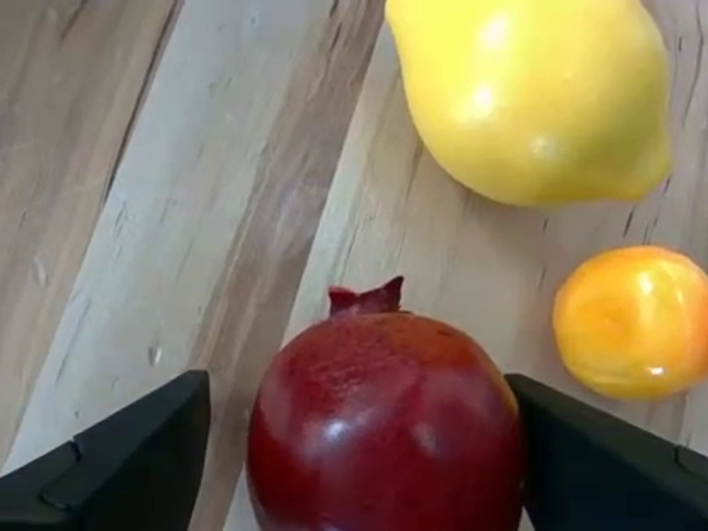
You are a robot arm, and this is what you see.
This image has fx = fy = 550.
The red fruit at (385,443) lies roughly 3 centimetres from the fingertips.
